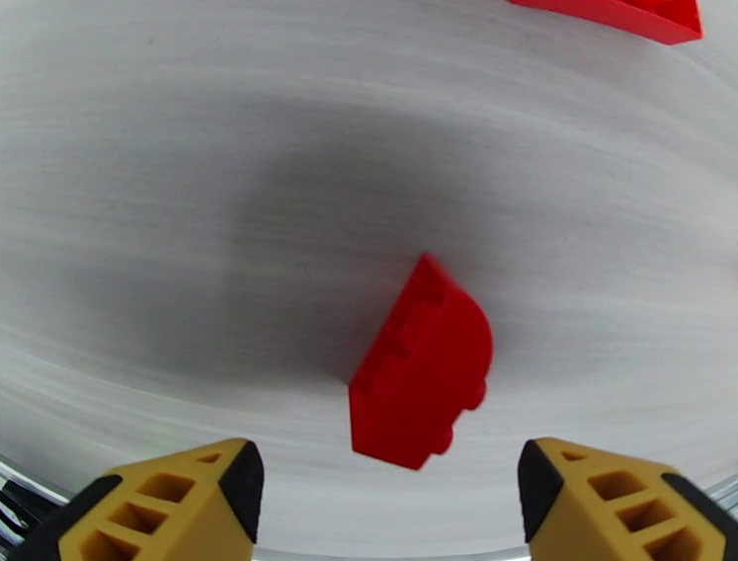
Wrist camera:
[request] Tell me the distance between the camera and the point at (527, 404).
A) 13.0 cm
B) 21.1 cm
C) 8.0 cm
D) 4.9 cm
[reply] A
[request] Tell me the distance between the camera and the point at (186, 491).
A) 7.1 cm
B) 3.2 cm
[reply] A
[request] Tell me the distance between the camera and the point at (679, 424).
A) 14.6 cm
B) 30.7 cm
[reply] A
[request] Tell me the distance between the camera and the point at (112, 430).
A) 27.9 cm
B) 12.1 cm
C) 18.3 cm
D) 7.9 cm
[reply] B
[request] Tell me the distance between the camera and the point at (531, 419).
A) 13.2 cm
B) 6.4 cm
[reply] A
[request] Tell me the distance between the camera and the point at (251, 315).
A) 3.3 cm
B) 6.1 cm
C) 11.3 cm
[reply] C
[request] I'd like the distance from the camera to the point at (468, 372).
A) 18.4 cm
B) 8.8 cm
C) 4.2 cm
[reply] B
